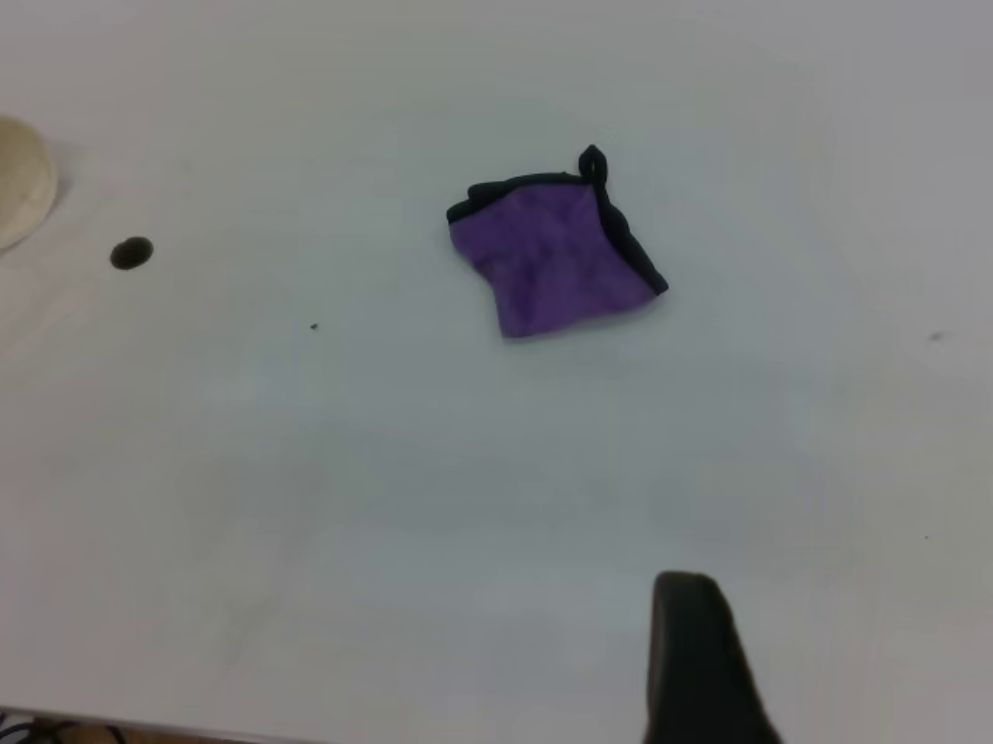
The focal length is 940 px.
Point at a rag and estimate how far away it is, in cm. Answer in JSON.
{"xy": [551, 264], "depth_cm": 59.3}
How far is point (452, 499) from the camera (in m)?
0.519
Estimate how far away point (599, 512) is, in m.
0.508
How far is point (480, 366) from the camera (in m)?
0.565
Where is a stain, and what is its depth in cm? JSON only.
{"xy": [132, 253], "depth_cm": 63.6}
